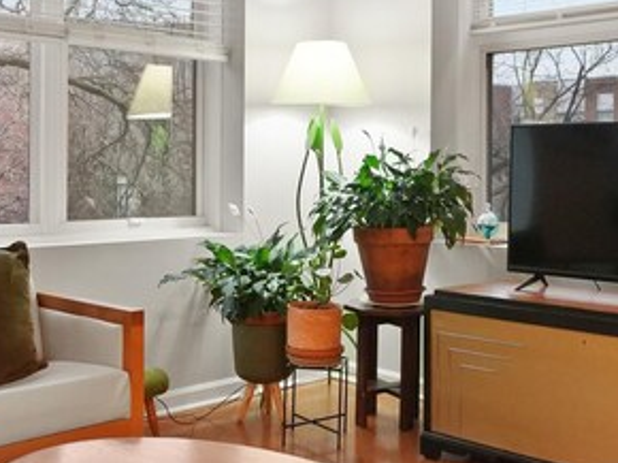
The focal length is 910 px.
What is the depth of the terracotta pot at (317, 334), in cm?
343.2
